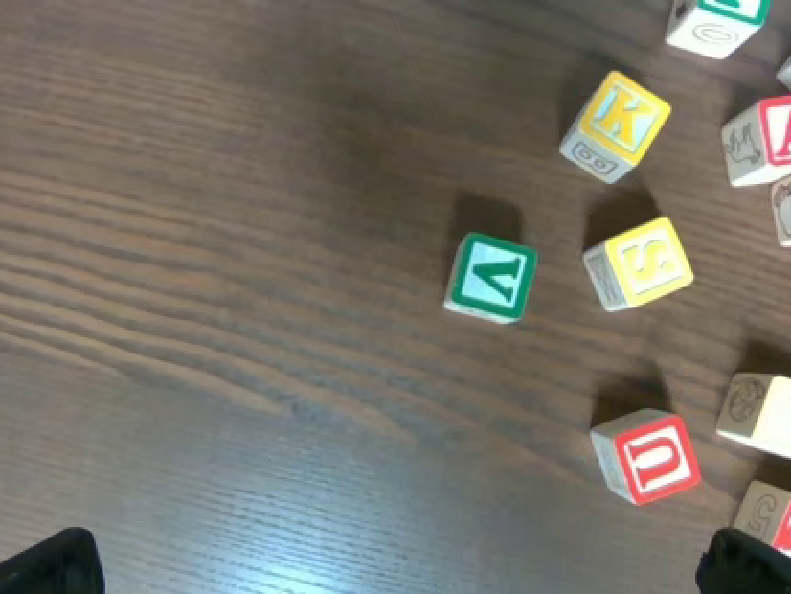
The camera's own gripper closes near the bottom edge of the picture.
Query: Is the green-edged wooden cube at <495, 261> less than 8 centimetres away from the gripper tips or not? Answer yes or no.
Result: no
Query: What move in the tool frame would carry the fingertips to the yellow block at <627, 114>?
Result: right: 9.8 centimetres; up: 4.6 centimetres; forward: 20.6 centimetres
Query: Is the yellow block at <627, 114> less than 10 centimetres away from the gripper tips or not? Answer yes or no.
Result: no
